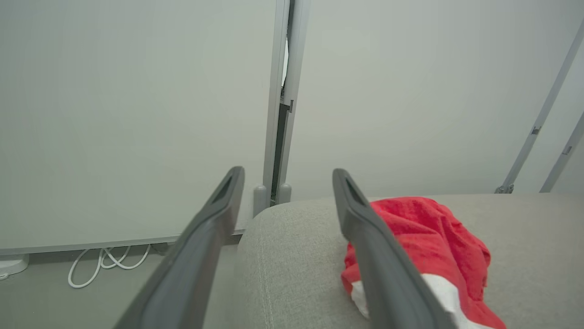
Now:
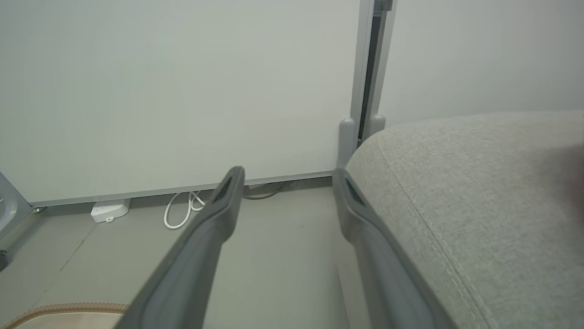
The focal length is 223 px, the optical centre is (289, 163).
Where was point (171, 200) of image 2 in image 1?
[79, 257]
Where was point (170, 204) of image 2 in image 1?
[77, 261]
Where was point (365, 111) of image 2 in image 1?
[277, 179]
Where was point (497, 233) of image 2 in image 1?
[297, 293]
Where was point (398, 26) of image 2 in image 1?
[297, 121]
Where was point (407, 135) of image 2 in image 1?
[279, 215]
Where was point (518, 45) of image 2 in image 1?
[384, 139]
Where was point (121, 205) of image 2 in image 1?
[20, 261]
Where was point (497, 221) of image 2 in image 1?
[300, 285]
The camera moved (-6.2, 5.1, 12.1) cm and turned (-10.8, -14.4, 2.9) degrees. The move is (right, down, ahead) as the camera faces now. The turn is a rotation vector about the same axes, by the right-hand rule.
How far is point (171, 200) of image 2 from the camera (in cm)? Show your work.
Same point in image 1: (79, 257)
Lens distortion: too large to triangulate
Depth ≈ 70.6 cm
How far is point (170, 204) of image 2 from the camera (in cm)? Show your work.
Same point in image 1: (77, 261)
Lens distortion: too large to triangulate
Depth ≈ 69.3 cm
